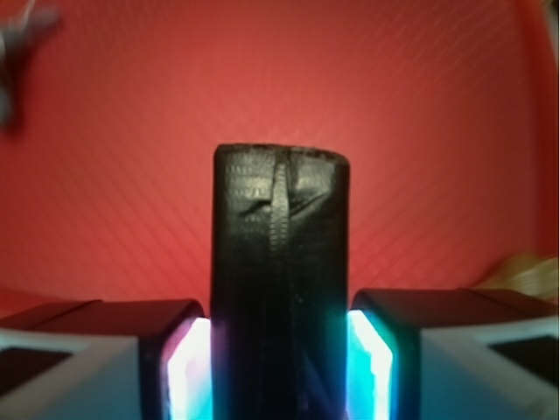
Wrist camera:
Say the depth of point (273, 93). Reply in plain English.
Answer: 177mm.
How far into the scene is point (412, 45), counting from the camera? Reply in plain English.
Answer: Estimated at 185mm.
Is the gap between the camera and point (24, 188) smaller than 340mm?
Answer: yes
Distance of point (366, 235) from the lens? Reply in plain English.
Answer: It's 167mm away.
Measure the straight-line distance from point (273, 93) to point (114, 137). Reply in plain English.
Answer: About 101mm apart.
